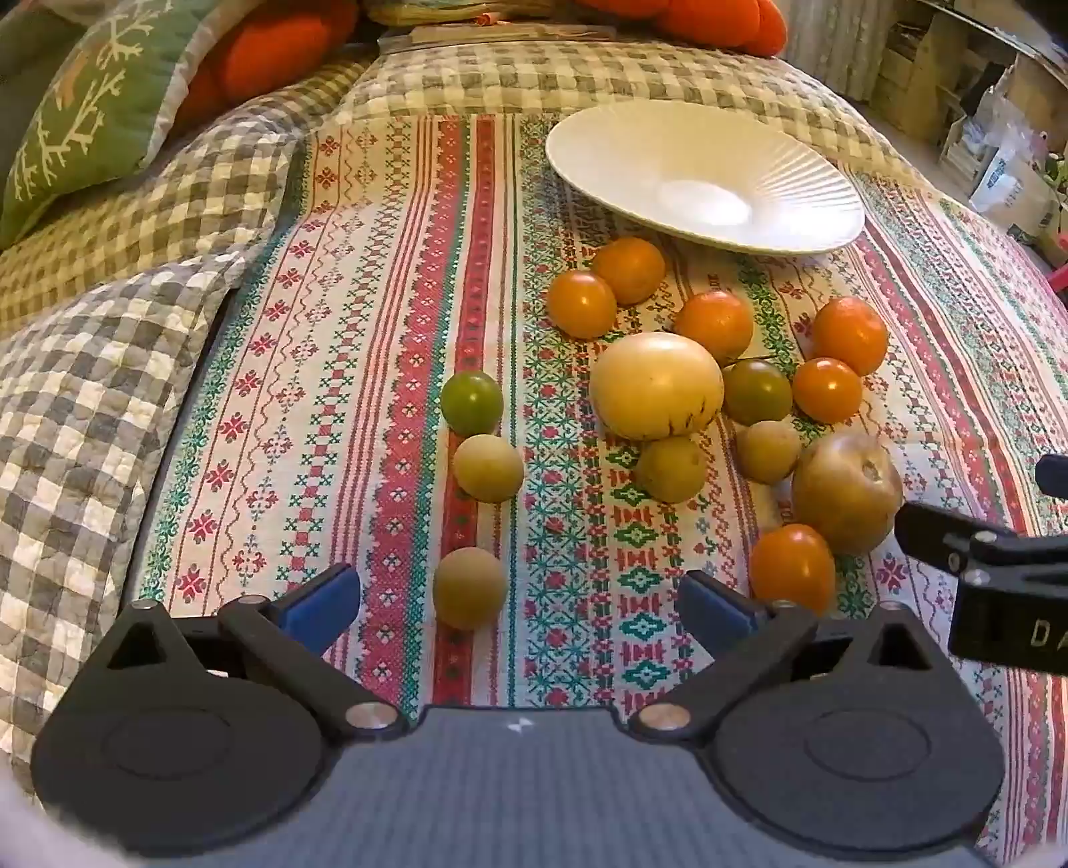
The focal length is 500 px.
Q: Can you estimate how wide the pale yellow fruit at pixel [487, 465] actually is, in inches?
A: 1.1 inches
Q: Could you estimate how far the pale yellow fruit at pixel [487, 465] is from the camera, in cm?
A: 19.1 centimetres
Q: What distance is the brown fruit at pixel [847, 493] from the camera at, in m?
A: 0.155 metres
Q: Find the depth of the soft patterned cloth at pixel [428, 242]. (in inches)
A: 11.7 inches
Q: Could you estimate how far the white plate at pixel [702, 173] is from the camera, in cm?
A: 30.9 centimetres
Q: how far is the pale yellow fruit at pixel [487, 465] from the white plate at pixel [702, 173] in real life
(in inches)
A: 11.3 inches
